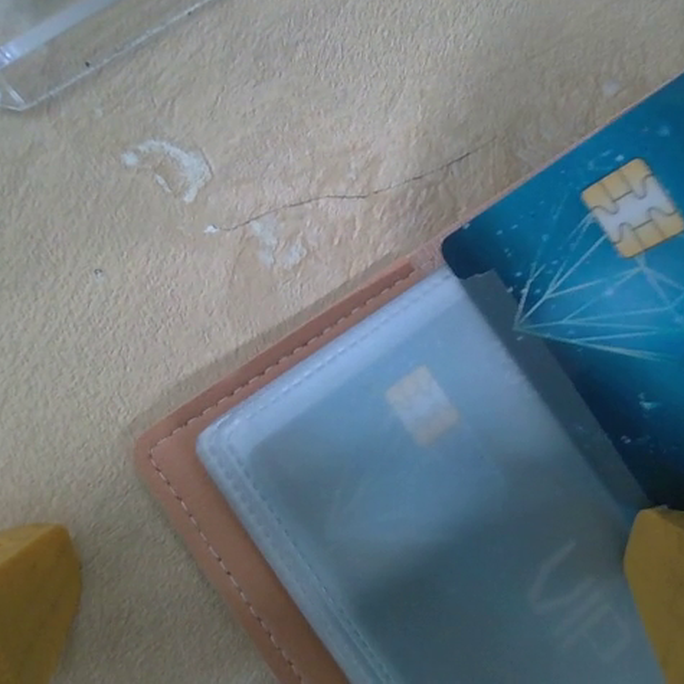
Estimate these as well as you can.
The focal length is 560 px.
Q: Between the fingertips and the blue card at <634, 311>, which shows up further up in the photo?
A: The blue card at <634, 311>
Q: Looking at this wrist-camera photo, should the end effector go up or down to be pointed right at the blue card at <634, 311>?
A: Up
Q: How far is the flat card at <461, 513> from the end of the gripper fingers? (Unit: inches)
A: Approximately 0.8 inches
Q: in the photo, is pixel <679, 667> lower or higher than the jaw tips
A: Lower
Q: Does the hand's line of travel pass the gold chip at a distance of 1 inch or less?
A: Nope
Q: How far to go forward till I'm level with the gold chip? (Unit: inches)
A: Approximately 0.4 inches
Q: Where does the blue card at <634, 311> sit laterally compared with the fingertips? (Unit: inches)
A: Right: 1.7 inches
